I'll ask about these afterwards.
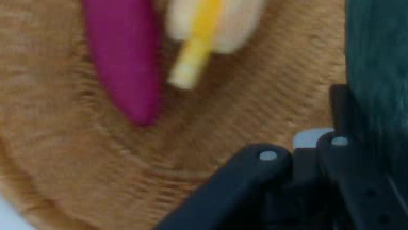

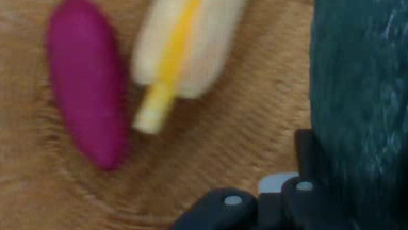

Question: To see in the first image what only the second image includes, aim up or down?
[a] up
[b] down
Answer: a

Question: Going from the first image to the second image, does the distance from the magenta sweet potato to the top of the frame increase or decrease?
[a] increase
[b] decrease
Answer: a

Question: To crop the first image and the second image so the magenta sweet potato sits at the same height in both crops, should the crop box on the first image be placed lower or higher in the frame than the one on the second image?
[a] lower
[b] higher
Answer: b

